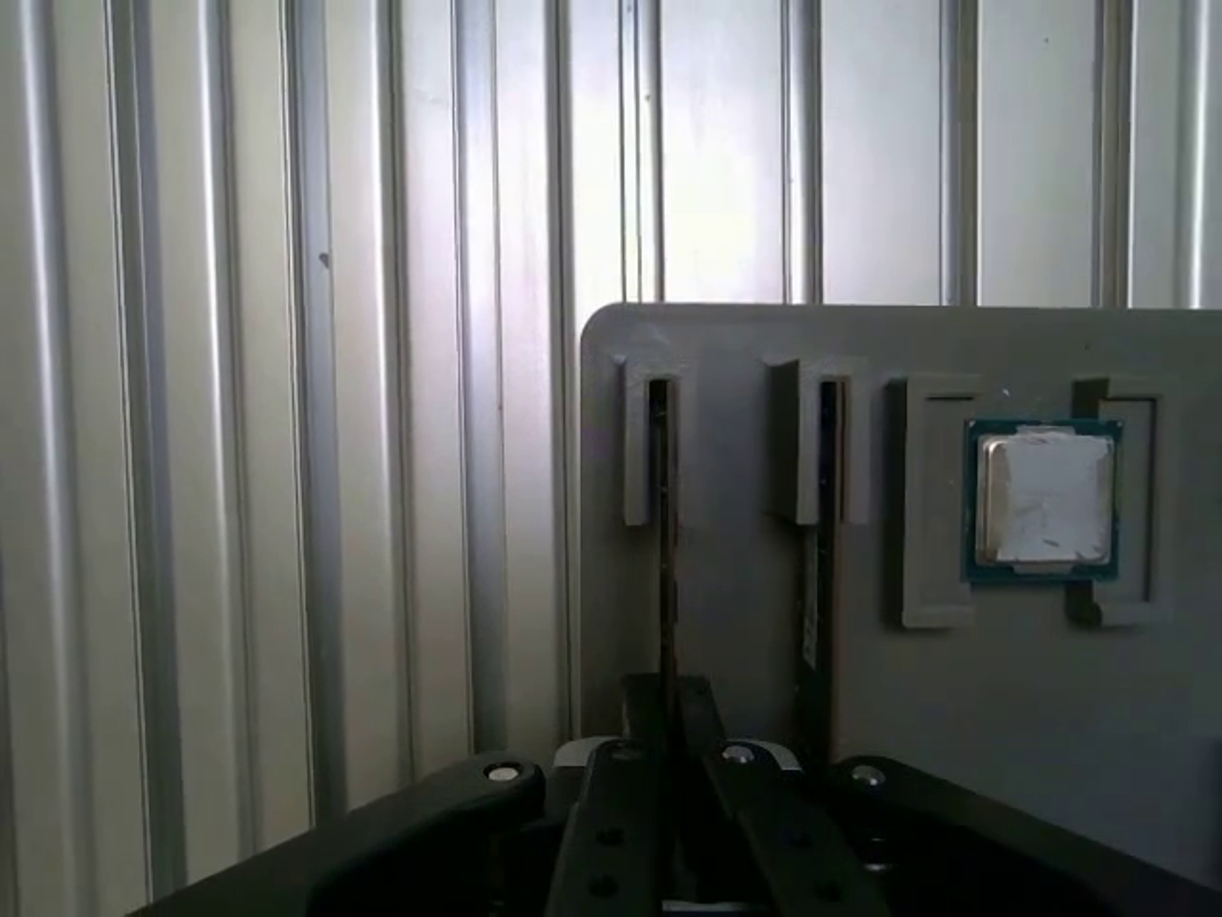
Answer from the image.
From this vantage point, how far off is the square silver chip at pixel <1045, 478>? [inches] 6.6 inches
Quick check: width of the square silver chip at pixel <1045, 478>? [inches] 1.3 inches
